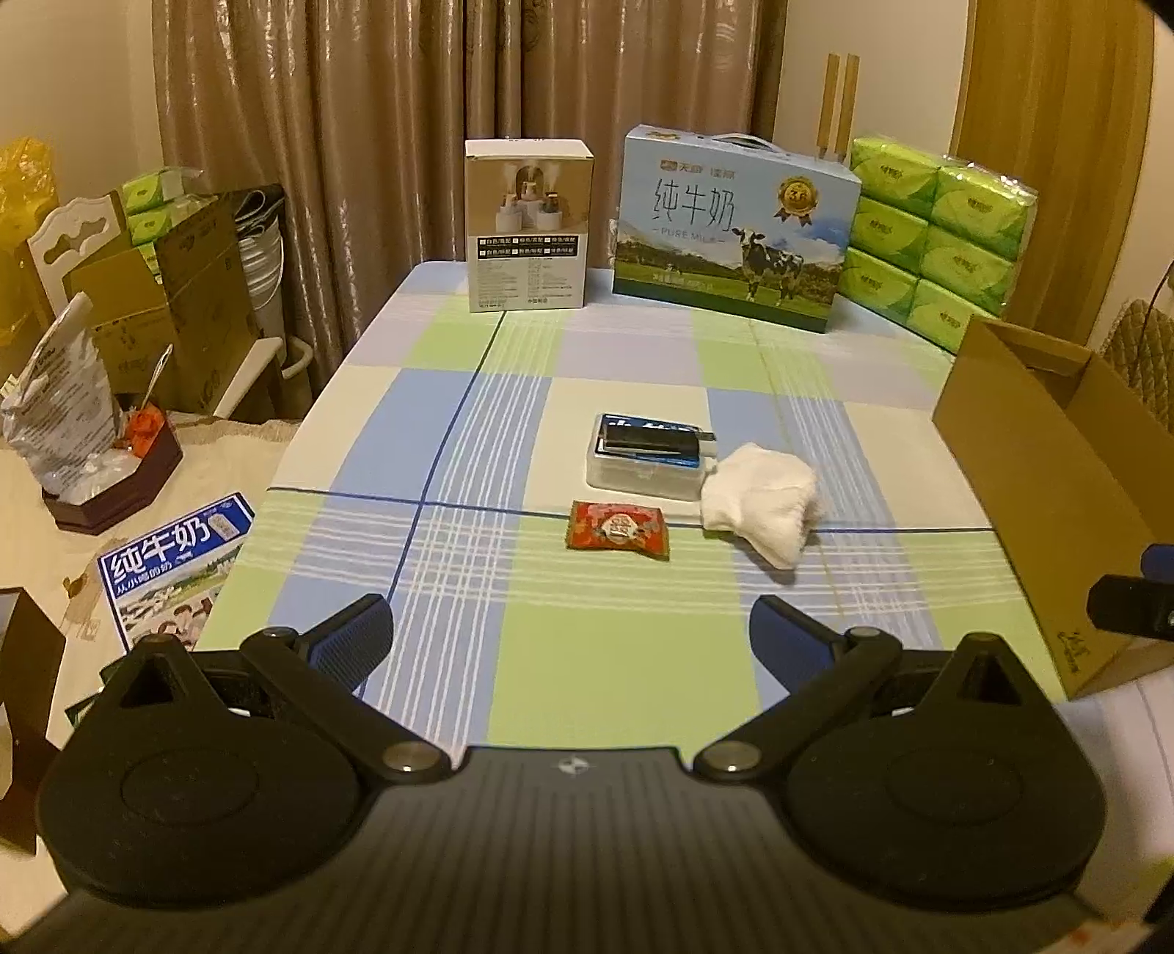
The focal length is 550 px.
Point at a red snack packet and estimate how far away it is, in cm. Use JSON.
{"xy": [596, 525], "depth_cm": 36.1}
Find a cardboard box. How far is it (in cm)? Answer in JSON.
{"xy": [202, 310], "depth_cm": 90.2}
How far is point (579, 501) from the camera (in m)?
0.383
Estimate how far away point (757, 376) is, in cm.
52.3
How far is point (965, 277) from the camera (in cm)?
54.1
